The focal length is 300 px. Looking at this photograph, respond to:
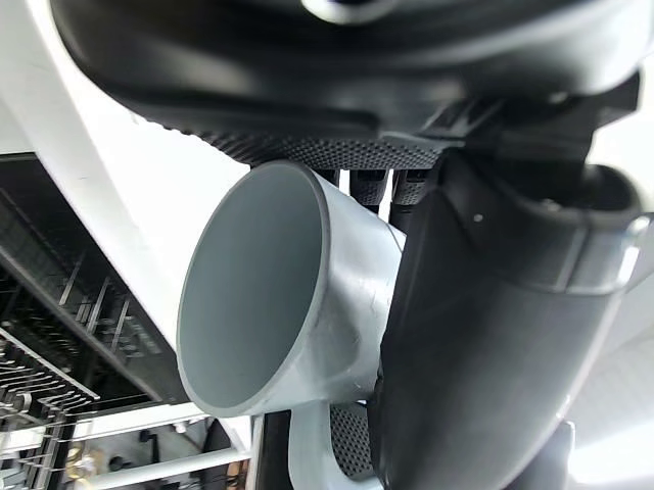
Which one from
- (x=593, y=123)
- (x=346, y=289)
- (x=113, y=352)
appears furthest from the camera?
(x=113, y=352)

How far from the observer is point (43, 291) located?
33.4 cm

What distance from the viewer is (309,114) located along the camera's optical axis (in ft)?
0.161

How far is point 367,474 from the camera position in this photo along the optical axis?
0.282ft

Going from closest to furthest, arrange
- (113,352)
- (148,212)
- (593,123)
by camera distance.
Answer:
(593,123) → (148,212) → (113,352)

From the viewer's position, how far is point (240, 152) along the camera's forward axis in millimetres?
88

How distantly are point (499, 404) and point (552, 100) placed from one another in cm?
4.7

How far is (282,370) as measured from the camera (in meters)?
0.074

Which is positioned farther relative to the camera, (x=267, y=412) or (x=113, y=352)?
(x=113, y=352)

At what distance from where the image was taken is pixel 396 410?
0.061 metres

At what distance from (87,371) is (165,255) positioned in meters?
0.337

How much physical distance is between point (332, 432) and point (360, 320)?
3.4cm

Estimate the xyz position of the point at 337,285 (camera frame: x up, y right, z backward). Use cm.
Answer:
(-0.6, -0.1, -7.4)

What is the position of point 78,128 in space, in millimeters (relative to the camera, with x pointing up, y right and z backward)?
(86, -171, -195)

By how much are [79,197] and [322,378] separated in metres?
0.254

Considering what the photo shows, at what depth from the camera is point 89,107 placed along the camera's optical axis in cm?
19.9

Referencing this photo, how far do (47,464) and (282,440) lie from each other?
69.1 centimetres

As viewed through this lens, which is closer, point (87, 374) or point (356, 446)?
point (356, 446)

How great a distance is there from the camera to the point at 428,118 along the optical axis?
0.159ft

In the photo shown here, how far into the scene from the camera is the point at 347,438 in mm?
87

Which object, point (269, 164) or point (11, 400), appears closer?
point (269, 164)

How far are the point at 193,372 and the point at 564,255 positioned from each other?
108 millimetres

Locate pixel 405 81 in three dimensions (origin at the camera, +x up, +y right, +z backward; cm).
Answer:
(2.5, 0.9, -4.2)
